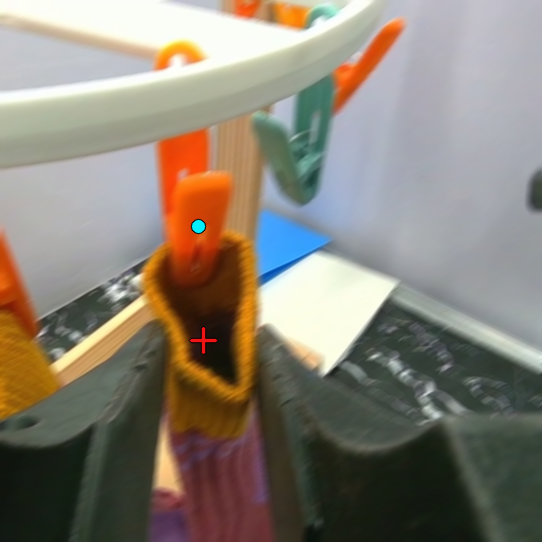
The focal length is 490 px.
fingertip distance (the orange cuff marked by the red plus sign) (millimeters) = 7
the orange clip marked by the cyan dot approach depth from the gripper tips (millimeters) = 14
